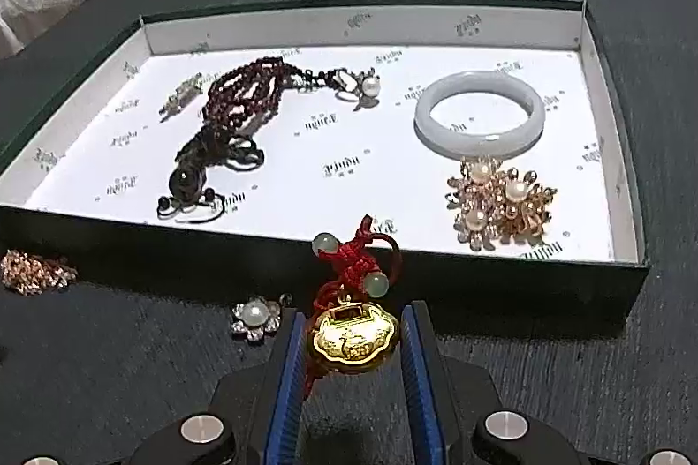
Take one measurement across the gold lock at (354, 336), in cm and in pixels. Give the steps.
True size: about 1.7 cm
Opposite edges: (351, 372), (358, 301)
Apparent size = sqrt((358 - 351)^2 + (372 - 301)^2) = 71 px
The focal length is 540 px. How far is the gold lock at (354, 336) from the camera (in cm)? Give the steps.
Depth = focal length * true size / apparent size = 540 * 1.7 / 71 = 12.9 cm
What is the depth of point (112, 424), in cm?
17.9
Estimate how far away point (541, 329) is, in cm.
18.6
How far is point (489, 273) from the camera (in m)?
0.175
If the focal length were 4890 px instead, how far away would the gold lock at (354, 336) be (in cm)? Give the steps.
Depth = focal length * true size / apparent size = 4890 * 1.7 / 71 = 117.1 cm
